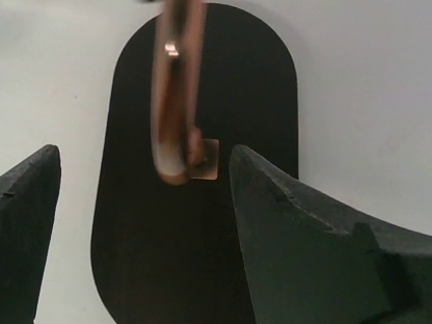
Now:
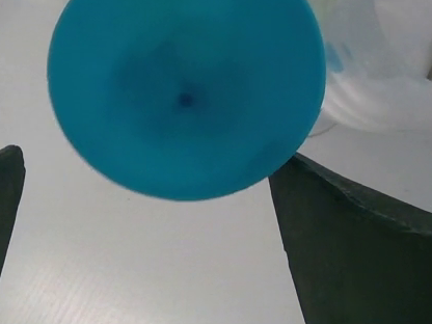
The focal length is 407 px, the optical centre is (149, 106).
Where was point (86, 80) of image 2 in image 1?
out of view
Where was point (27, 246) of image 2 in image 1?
out of view
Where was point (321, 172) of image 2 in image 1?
on the gripper
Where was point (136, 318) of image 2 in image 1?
out of view
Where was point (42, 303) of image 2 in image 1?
out of view
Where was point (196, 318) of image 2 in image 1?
out of view
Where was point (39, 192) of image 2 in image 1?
out of view
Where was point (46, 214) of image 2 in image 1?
out of view
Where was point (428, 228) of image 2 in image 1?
on the gripper
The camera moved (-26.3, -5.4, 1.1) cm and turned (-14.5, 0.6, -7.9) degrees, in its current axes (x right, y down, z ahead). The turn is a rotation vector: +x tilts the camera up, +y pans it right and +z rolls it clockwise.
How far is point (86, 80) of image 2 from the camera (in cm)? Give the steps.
Same point in image 1: out of view, so can't triangulate
Depth ~ 13.7 cm
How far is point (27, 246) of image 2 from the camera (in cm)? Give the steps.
Same point in image 1: out of view, so can't triangulate
Depth ~ 29.1 cm
